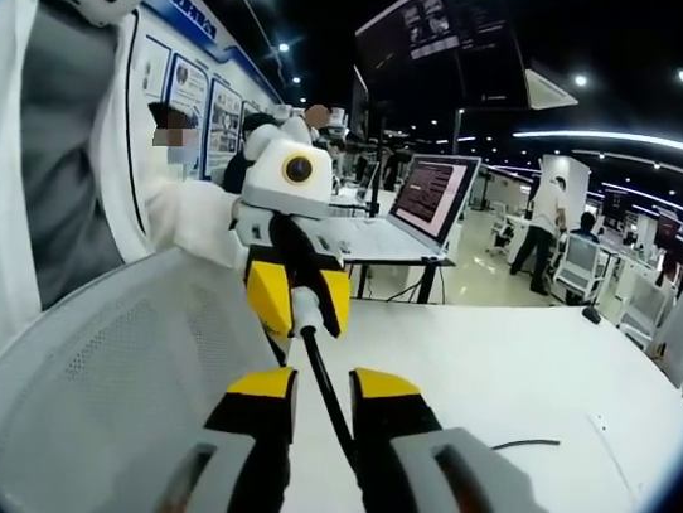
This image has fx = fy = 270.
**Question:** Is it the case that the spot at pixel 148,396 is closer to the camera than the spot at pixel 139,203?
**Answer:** Yep.

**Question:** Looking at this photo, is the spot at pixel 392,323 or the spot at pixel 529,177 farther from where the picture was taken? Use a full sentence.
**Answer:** Of the spot at pixel 392,323 and the spot at pixel 529,177, the one with the larger depth is the spot at pixel 529,177.

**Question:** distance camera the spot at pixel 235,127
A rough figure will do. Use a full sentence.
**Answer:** The camera depth at the spot at pixel 235,127 is 273 cm.

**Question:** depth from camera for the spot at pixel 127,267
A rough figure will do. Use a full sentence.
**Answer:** In this image, the depth of the spot at pixel 127,267 is roughly 18 cm.

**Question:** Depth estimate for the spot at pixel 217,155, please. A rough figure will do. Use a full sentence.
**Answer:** From the lens, the spot at pixel 217,155 is about 244 cm away.

